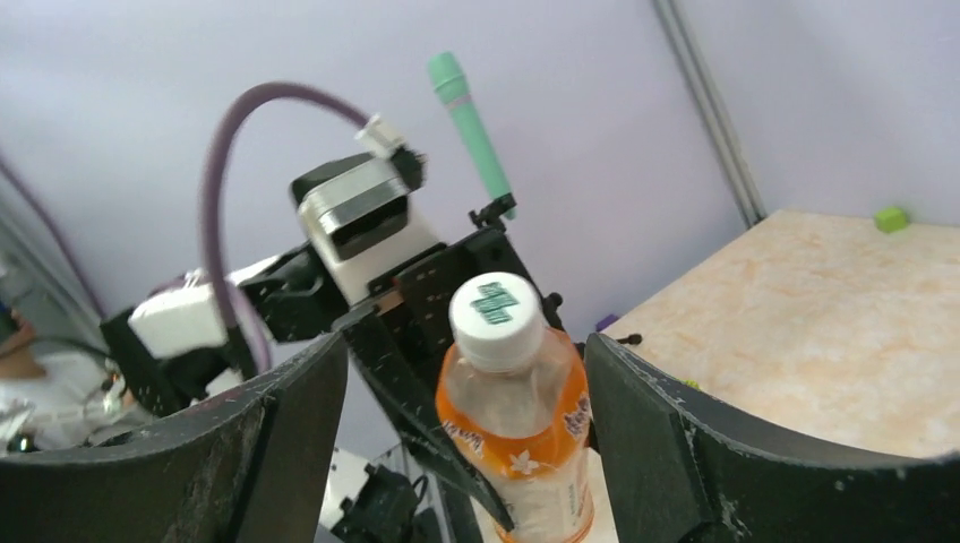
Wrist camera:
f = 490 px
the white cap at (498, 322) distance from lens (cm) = 15.7
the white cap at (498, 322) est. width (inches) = 1.2
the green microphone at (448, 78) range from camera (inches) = 24.6
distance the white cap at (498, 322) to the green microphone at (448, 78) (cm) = 54.0
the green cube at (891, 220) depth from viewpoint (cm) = 65.6
